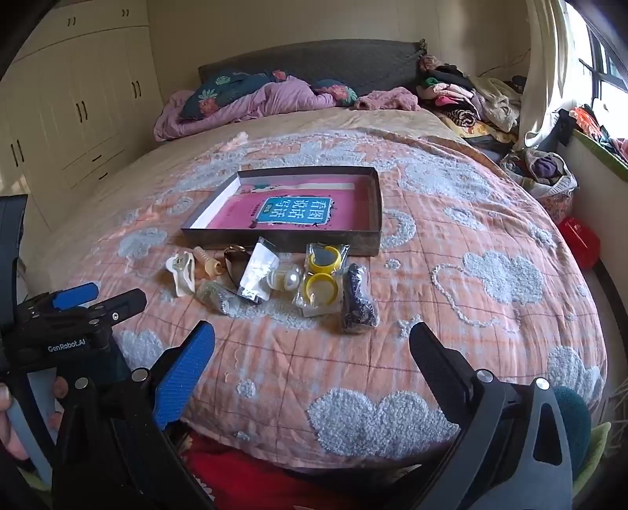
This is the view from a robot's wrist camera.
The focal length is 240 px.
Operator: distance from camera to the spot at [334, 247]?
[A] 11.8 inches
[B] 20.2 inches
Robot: [A]
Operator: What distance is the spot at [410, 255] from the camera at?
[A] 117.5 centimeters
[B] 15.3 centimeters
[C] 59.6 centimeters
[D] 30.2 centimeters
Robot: [D]
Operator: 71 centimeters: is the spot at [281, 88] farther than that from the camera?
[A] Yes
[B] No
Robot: [A]
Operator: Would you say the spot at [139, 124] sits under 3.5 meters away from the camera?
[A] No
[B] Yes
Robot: [B]
